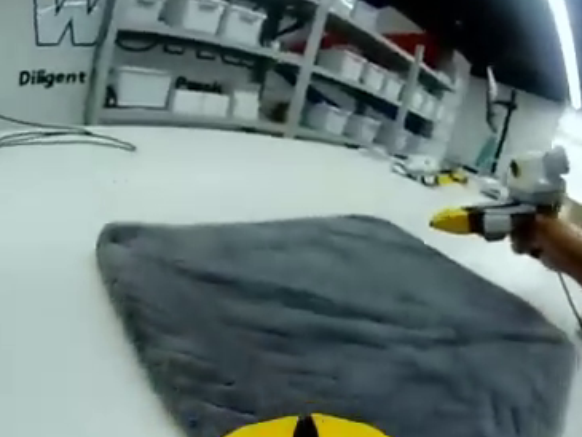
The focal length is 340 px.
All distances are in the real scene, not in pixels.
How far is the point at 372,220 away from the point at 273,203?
0.442 ft

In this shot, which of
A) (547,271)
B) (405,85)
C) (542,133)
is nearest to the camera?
(547,271)

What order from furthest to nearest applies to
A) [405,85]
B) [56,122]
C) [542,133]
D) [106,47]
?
[542,133] > [405,85] > [56,122] > [106,47]

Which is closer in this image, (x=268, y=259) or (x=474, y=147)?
(x=268, y=259)

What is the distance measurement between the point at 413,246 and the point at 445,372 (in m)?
0.224

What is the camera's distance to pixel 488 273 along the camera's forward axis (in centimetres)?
41.7

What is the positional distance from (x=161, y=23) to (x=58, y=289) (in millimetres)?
2367

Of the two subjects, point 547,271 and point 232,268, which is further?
point 547,271

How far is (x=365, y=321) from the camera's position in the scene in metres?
0.217

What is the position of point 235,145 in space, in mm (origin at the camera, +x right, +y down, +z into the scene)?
(-147, -195, 880)

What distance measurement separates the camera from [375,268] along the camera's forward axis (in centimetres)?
30.1

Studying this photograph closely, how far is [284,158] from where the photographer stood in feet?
2.741

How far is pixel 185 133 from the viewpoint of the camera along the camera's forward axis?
3.038 feet

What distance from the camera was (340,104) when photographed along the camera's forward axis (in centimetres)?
383.7

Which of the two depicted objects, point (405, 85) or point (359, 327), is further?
point (405, 85)

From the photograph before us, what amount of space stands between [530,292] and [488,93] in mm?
1841

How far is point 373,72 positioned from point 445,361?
11.108 ft

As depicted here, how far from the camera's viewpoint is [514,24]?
3.036 meters

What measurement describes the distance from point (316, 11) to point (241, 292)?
281.4cm

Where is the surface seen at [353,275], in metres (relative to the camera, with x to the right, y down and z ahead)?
(0.052, 0.047, 0.279)

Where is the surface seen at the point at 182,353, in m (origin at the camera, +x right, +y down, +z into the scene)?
(-0.056, 0.067, 0.157)

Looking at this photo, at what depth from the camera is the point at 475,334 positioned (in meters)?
0.228

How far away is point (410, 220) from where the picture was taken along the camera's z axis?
1.870 feet
